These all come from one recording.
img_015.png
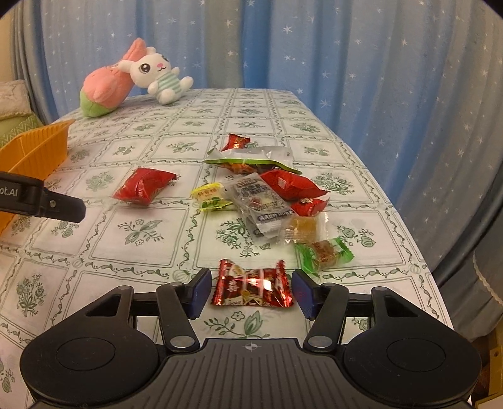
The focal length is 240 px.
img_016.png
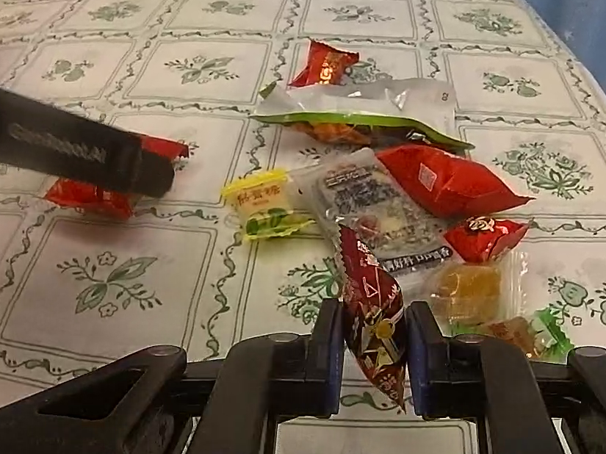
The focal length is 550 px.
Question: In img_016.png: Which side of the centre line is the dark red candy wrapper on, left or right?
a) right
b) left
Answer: a)

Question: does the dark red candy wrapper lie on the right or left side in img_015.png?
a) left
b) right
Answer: a)

